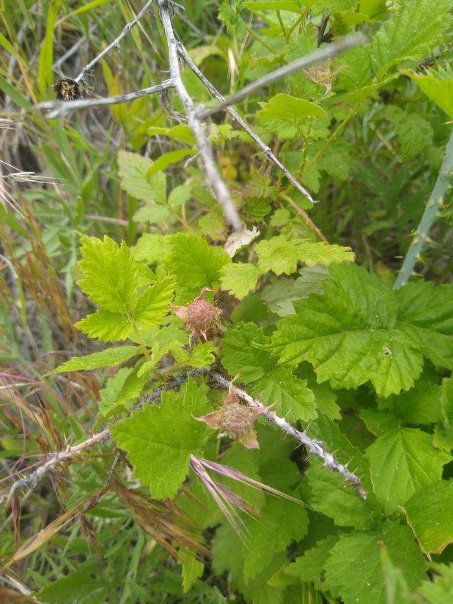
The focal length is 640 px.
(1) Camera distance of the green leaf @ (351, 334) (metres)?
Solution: 0.276 metres
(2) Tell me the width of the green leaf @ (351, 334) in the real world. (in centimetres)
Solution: 4.8 centimetres
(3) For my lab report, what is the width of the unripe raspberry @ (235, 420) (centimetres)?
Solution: 1.2 centimetres
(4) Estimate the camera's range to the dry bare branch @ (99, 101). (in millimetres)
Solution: 208 millimetres
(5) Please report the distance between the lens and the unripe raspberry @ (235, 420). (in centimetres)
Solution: 21.3 centimetres
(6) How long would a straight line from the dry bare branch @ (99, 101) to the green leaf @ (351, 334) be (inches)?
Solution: 5.5 inches
